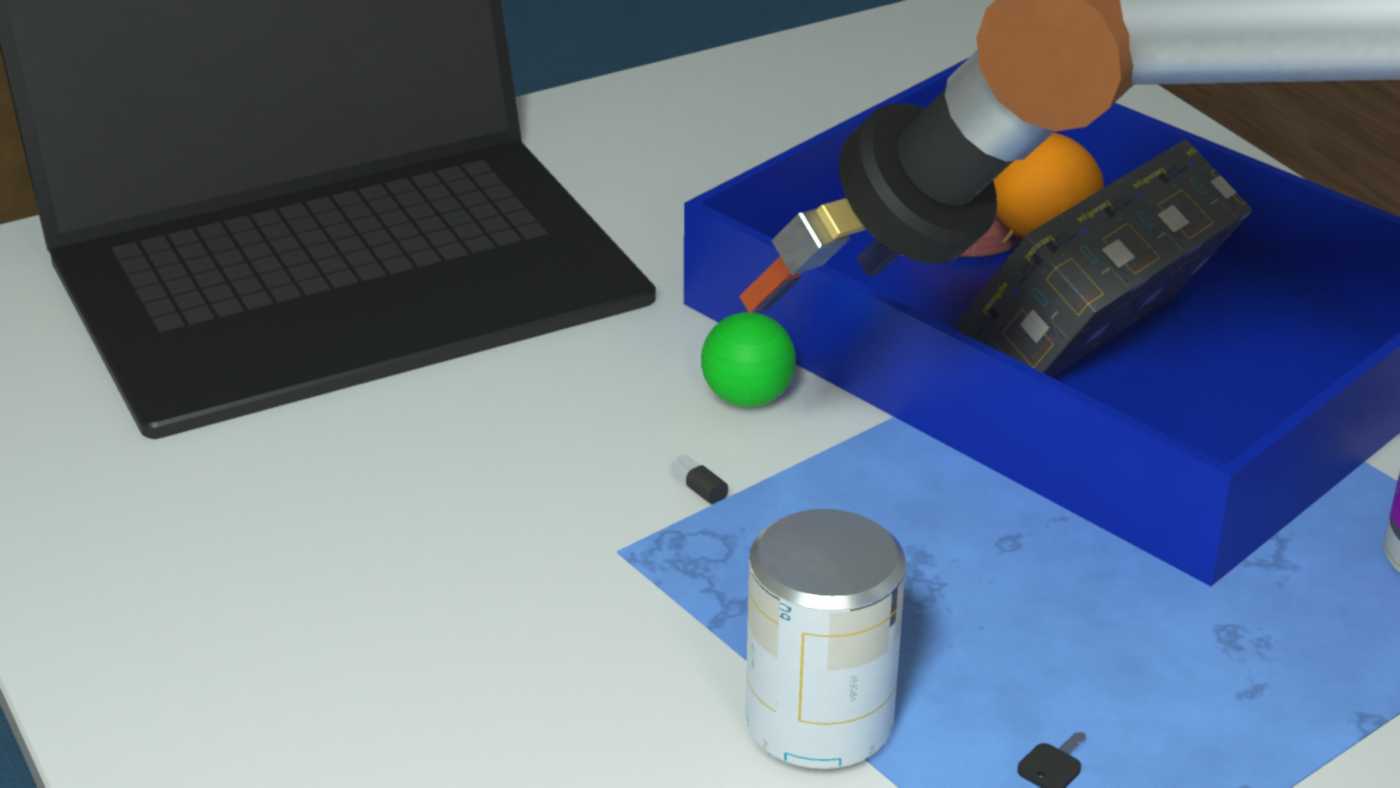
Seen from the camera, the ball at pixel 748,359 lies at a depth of 4.3 feet.
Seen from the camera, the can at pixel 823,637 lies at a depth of 3.4 feet.
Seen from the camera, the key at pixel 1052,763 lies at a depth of 3.6 feet.
